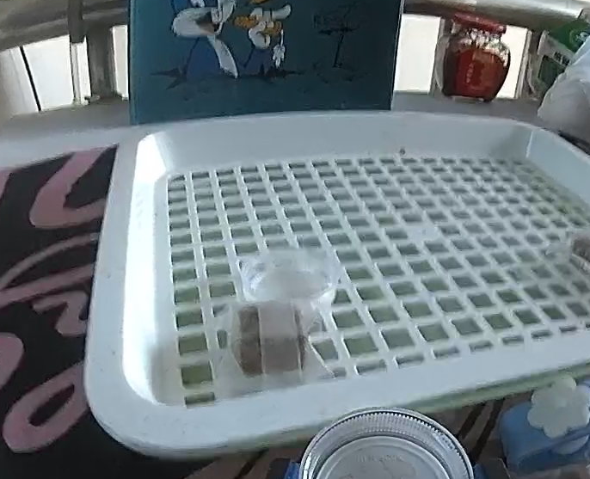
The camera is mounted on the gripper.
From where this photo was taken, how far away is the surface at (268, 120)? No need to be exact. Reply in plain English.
The depth of the surface at (268, 120) is 35 cm.
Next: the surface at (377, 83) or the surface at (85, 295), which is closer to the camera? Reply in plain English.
Between the surface at (377, 83) and the surface at (85, 295), the one more in the foreground is the surface at (85, 295).
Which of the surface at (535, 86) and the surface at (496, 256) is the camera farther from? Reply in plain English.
From the camera's viewpoint, the farther of the surface at (535, 86) and the surface at (496, 256) is the surface at (535, 86).
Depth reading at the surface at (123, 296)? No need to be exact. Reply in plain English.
From the lens, the surface at (123, 296) is about 18 cm away.
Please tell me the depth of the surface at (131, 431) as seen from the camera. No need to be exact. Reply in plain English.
Relative to the camera, the surface at (131, 431) sits at a depth of 13 cm.
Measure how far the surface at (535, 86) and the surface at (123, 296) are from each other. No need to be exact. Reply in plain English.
The surface at (535, 86) and the surface at (123, 296) sit about 61 cm from each other.
